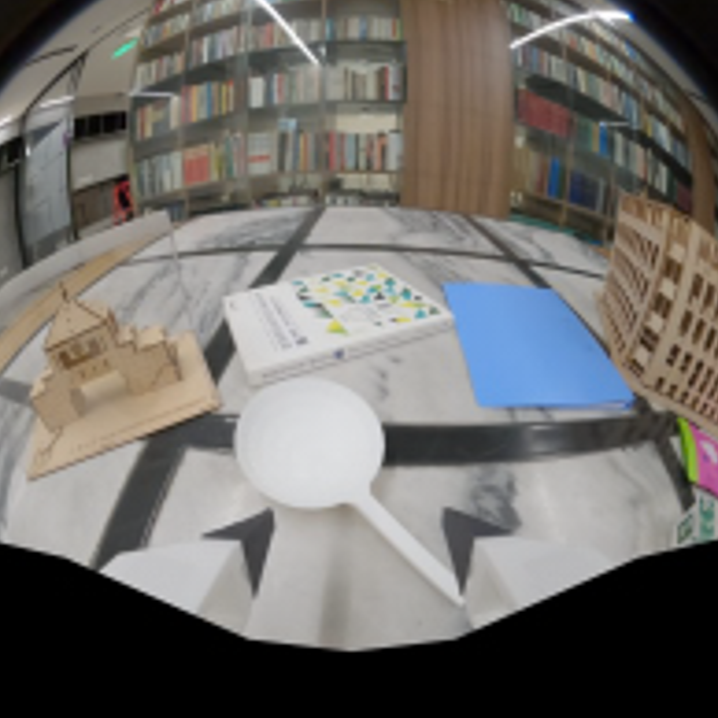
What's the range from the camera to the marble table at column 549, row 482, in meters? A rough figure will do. roughly 0.24 m
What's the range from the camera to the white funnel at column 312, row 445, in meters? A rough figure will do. roughly 0.25 m
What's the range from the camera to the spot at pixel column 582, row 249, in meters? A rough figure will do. roughly 1.01 m
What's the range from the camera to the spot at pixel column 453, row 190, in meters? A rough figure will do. roughly 1.76 m
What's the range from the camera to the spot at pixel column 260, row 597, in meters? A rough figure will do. roughly 0.16 m
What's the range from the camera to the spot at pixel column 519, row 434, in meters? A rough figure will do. roughly 0.29 m
